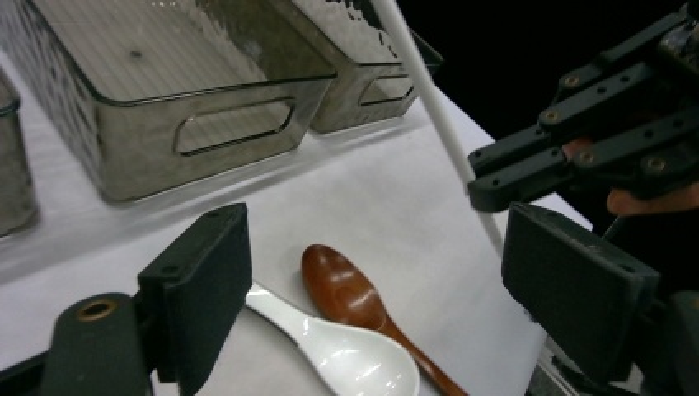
In this image, the depth of the point at column 116, row 122 is roughly 0.159m.
In this image, the depth of the point at column 229, row 103 is roughly 0.197m.
In this image, the depth of the point at column 309, row 327 is roughly 0.196m.
In this image, the depth of the point at column 348, row 43 is roughly 0.448m.
In this image, the depth of the point at column 353, row 81 is roughly 0.287m.
